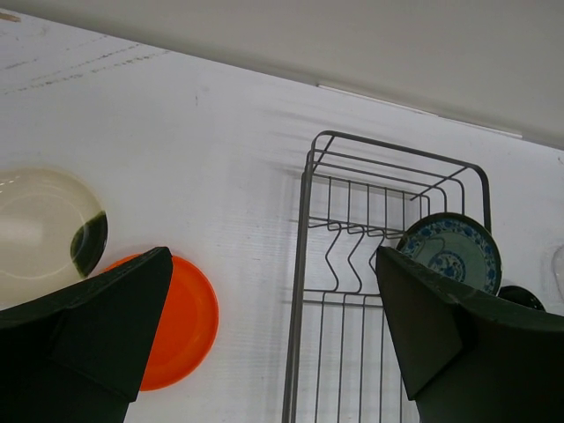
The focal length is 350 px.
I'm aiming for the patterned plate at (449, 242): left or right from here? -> Right.
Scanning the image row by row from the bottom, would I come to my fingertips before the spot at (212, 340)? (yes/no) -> No.
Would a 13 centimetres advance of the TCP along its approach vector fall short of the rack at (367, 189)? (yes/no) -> Yes.
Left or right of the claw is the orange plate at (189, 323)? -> Left.
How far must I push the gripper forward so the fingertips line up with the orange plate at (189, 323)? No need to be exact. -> 8 centimetres.
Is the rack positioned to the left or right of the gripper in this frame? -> Right.
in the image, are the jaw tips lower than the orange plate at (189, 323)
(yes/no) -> No.
